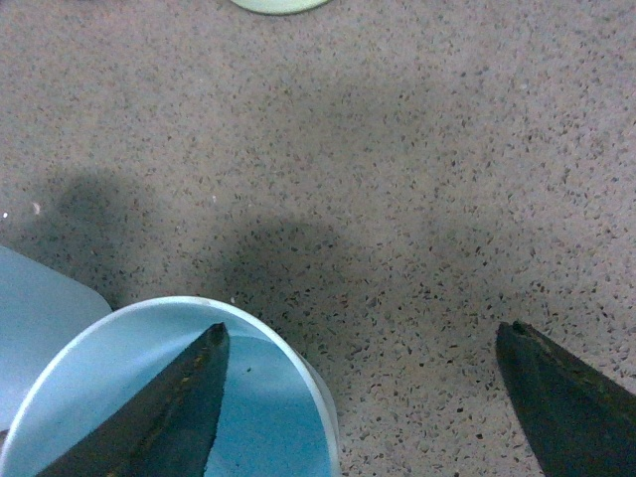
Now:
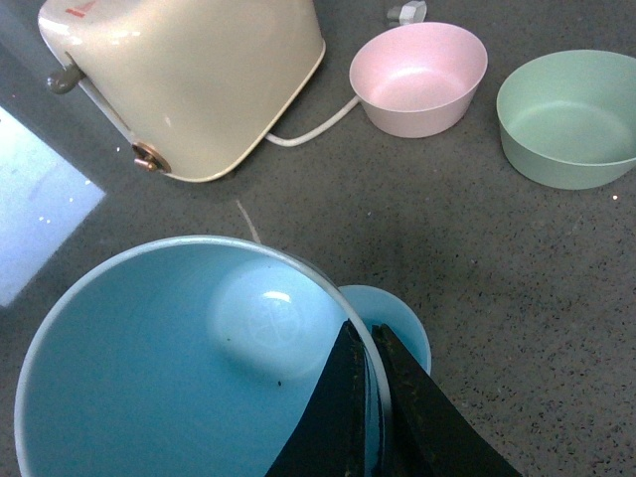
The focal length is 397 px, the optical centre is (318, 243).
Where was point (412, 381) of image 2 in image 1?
on the gripper
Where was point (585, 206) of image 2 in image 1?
[327, 32]
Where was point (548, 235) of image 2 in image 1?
[285, 81]
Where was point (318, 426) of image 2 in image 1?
on the gripper
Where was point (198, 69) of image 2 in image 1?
out of view
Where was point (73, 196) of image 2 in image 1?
out of view
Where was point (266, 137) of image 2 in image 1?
out of view
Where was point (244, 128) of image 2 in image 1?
out of view
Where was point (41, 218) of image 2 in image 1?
out of view
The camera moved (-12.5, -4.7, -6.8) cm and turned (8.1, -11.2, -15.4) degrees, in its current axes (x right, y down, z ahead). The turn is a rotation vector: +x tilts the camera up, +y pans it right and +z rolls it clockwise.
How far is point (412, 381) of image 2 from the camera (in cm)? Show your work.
In image 1: it moves with the camera, so can't triangulate
Depth ≈ 7.6 cm
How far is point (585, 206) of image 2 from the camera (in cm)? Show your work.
In image 1: (327, 32)
Lens distortion: small
Corrected for the turn = (327, 32) rotated by (-8.1, 11.2, 15.4) degrees = (450, 113)
Disparity in x = 450 − 585 = -135 px
Pixels from centre = 450 − 318 = 132 px
Depth = (focal length × move right − pixels from centre × move ahead) / disparity = (397 × (-12.5) − 132 × (-6.8)) / (-135) = (-4962.5 − (-897.6)) / (-135) = -4064.9 / (-135) = 30.1 cm
